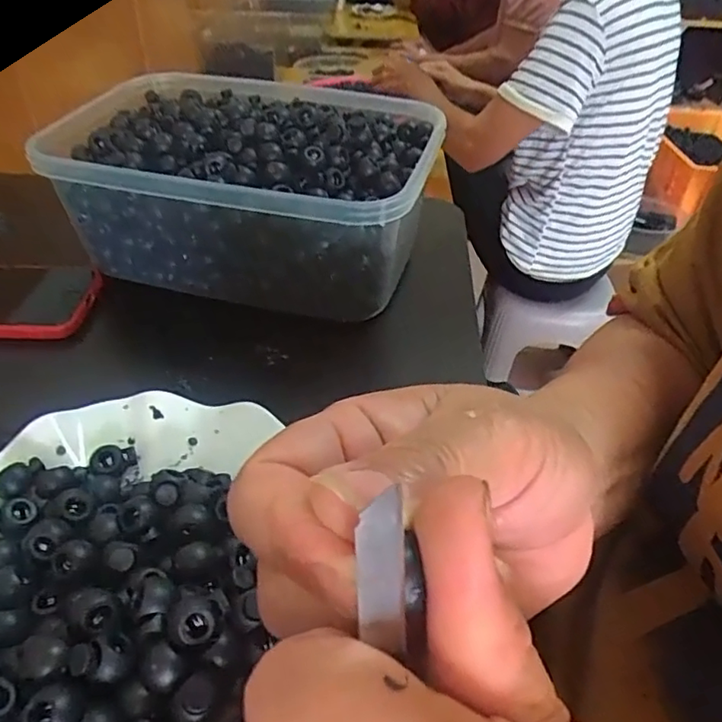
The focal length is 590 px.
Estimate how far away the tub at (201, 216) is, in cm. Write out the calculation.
Edge pixels: (26, 156), (421, 211)
Physical size ≈ 27.2 cm
Size in pixels = √((421 - 26)² + (211 - 156)²) = 399 px
Depth = focal length × physical size / size in pixels = 590 × 27.2 / 399 = 40.2 cm
